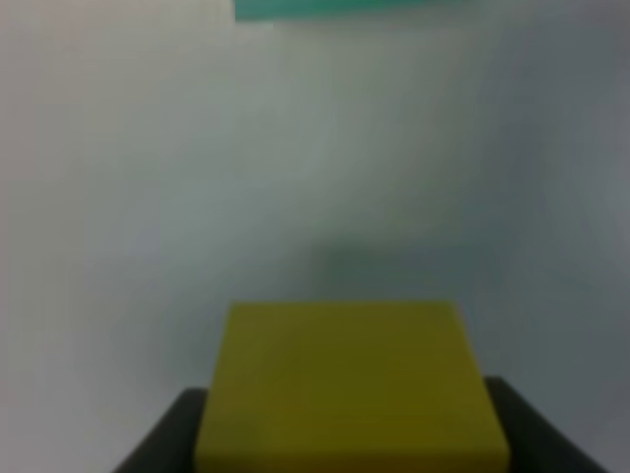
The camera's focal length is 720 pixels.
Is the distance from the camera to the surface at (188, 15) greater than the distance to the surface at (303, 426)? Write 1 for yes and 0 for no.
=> 1
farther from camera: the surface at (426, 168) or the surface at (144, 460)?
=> My answer is the surface at (426, 168).
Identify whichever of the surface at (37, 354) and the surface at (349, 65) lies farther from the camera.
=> The more distant is the surface at (37, 354).
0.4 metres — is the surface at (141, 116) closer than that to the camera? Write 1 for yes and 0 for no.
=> 1
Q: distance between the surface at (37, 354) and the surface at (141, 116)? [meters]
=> Roughly 0.069 metres.
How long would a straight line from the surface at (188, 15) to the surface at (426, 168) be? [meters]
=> Close to 0.064 metres.
